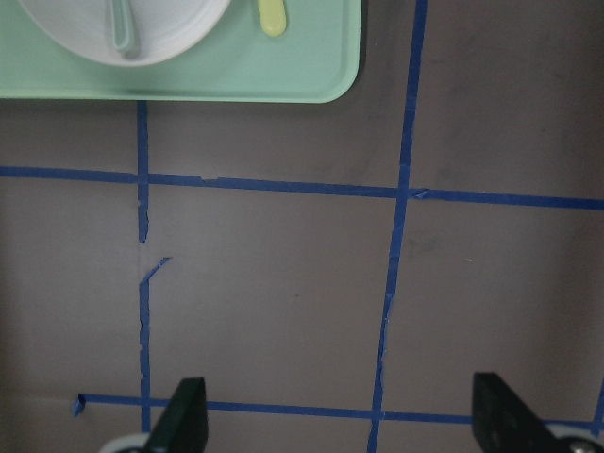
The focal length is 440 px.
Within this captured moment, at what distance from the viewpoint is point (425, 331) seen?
17.49 inches

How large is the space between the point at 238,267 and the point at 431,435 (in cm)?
27.8

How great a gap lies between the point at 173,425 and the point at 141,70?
35.0 cm

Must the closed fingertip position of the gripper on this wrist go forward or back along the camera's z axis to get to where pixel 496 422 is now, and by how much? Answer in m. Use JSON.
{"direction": "back", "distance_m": 0.033}

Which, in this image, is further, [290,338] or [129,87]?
[290,338]

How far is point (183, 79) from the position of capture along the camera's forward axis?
388mm

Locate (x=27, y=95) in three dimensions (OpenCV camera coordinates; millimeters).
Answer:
(-242, -116, 383)

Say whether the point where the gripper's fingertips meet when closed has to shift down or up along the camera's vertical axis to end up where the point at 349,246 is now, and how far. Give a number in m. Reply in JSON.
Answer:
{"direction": "up", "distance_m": 0.040}

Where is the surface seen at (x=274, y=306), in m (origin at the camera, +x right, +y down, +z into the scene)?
(-0.029, 0.078, 0.439)

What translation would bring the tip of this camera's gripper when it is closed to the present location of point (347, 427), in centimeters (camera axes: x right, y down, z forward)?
(3.6, 15.7, 31.0)

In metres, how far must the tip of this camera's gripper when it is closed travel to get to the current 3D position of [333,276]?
0.272

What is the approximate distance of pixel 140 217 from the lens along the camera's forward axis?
16.48 inches

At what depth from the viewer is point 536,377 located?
45.5 cm

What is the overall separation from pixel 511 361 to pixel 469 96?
0.271m

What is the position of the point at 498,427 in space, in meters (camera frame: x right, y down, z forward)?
(0.057, 0.058, 0.126)

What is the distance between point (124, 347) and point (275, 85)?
30.2 centimetres

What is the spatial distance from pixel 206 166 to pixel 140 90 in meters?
0.087

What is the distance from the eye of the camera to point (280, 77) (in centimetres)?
38.7

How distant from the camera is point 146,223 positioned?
0.420 m

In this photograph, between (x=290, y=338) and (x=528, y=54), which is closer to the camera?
(x=528, y=54)

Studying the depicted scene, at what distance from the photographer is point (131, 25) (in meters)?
0.376

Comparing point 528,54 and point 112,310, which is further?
point 112,310

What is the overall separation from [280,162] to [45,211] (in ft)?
0.754

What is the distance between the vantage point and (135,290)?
1.429ft

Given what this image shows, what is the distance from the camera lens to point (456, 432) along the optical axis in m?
0.471
